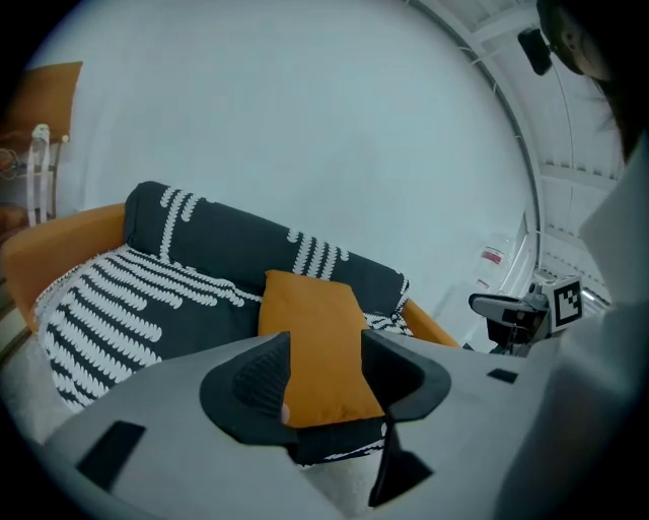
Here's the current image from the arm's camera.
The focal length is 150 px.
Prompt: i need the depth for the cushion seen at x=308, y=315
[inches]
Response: 17.7 in

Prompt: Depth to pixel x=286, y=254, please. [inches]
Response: 25.5 in

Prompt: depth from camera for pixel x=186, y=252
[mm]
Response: 519 mm

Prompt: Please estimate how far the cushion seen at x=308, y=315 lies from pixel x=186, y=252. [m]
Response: 0.577 m

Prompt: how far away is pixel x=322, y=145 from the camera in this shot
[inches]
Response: 23.1 in

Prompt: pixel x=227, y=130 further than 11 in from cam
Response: yes

